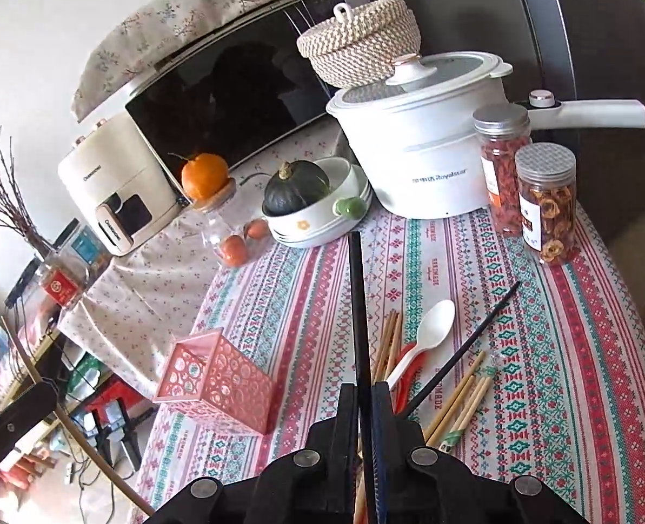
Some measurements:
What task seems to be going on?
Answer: The gripper seems to be picking up utensils from the table, perhaps to put them in a holder.
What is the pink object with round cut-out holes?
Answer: It is an open lattice-style holder, like a utensil or pen holder.
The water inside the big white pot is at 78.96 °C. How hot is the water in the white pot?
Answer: 78.96 °C
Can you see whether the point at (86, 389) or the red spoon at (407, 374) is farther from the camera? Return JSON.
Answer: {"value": "point at (86, 389)"}
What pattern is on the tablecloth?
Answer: Colourful stripes with small geometric motifs
